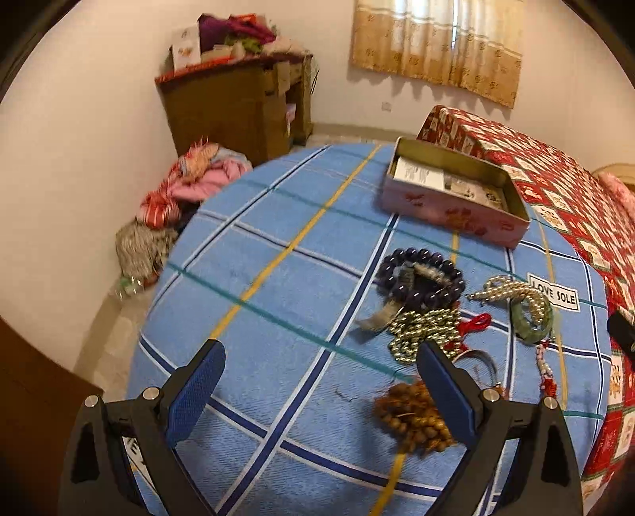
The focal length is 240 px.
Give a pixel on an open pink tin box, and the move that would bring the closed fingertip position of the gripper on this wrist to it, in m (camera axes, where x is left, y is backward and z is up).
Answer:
(453,195), offset (-0.150, -0.106, 0.123)

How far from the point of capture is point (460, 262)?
0.232m

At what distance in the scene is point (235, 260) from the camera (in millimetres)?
221

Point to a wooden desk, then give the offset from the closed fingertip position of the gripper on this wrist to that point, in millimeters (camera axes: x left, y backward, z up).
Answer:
(238, 103), offset (375, -751, 818)

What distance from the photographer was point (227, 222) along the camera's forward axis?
25.6 cm

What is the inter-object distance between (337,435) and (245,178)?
0.327 meters

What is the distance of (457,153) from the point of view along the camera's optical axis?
0.315 metres

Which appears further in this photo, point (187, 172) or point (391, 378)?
point (187, 172)

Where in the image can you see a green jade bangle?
[527,325]

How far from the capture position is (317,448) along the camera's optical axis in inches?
4.83

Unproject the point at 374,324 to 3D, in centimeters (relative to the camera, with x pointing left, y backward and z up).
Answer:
(-4.2, -18.3, -3.9)

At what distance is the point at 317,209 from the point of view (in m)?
0.278

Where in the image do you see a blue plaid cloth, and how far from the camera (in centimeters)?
[278, 278], 21.2 centimeters

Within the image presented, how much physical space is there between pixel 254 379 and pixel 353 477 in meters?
0.094

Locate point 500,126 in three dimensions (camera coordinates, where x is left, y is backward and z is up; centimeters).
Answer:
(-98.6, -87.2, 80.7)

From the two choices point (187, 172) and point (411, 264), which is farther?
point (187, 172)

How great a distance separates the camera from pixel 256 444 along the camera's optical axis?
12.2 centimetres

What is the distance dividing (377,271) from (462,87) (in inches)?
89.20

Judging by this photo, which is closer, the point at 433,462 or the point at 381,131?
the point at 433,462

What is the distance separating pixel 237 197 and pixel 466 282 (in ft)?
0.928

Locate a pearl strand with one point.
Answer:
[512, 292]

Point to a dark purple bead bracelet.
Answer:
(421, 274)

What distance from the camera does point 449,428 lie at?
67 mm
